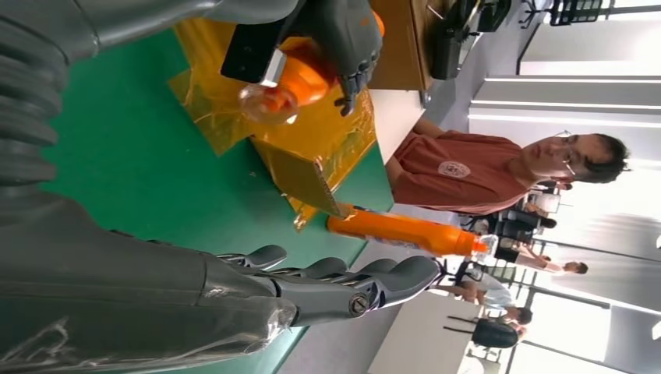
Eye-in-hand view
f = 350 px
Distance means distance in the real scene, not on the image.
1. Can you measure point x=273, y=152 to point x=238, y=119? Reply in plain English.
The real-world distance between point x=273, y=152 and point x=238, y=119 is approximately 0.056 metres.
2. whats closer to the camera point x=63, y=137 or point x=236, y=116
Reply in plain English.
Of point x=236, y=116 and point x=63, y=137, the one nearer the lens is point x=63, y=137.
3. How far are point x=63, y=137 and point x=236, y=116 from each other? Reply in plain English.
Point x=63, y=137 and point x=236, y=116 sit about 0.170 metres from each other.
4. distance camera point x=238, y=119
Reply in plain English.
Looking through the camera, point x=238, y=119 is about 0.409 metres away.
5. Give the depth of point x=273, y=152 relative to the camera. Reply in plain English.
In camera coordinates, point x=273, y=152 has a depth of 0.427 metres.
